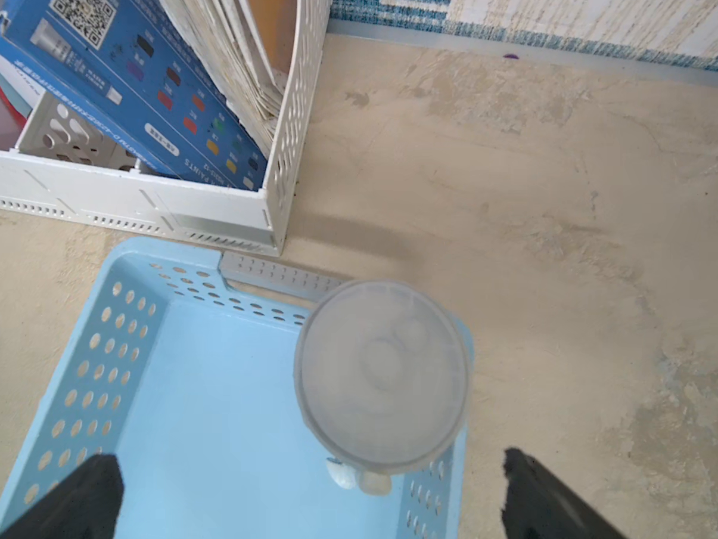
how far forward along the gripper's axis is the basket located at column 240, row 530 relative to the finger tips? approx. 9.5 cm
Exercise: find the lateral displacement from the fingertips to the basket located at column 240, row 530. left by 4.7 cm
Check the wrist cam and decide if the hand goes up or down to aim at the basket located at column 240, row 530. down
